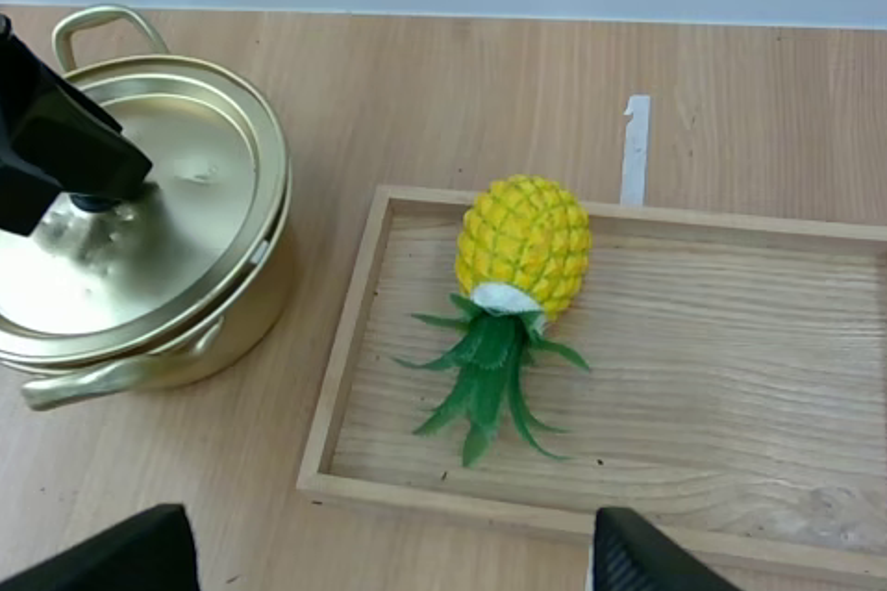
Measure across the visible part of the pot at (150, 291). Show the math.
True span ≈ 16.6 cm
Edge pixels: (24, 369), (237, 76)
Apparent span = √((237 - 24)² + (369 - 76)²) = 362 px
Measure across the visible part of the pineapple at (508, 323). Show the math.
True span ≈ 12.5 cm
Edge pixels: (463, 451), (558, 184)
Apparent span = √((558 - 463)² + (451 - 184)²) = 283 px
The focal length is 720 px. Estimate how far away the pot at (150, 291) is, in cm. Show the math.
Depth = focal length × true span / apparent span = 720 × 16.6 / 362 = 33.0 cm
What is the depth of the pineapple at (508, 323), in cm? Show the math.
Depth = focal length × true span / apparent span = 720 × 12.5 / 283 = 31.8 cm
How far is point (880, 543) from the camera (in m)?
0.29
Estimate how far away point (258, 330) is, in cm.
35.2
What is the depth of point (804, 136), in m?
0.38
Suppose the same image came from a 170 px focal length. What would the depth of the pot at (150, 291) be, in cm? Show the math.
Depth = focal length × true span / apparent span = 170 × 16.6 / 362 = 7.8 cm
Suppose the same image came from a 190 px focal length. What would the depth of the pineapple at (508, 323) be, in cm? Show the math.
Depth = focal length × true span / apparent span = 190 × 12.5 / 283 = 8.4 cm
